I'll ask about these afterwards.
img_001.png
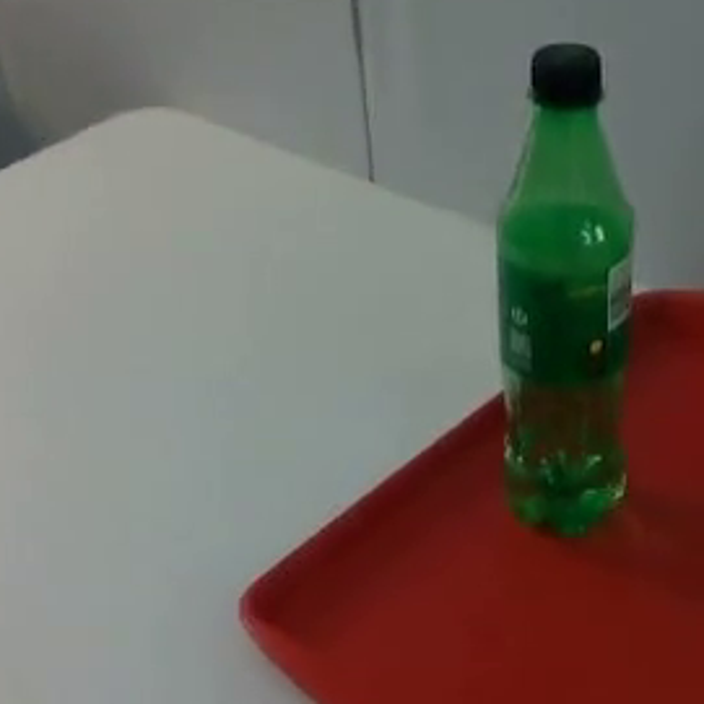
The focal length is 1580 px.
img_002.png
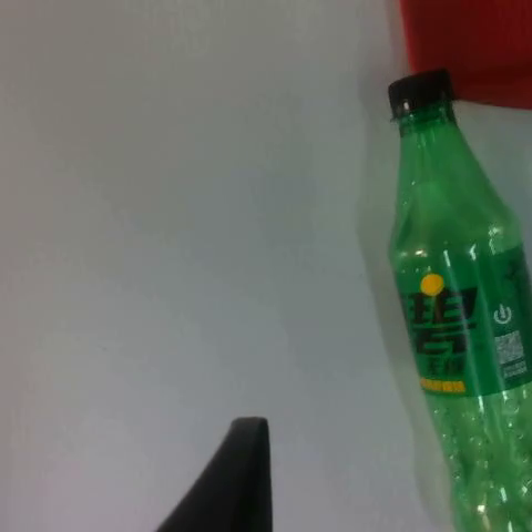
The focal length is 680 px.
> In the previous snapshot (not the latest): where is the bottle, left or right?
right
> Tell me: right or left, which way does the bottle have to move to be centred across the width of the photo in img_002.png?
left
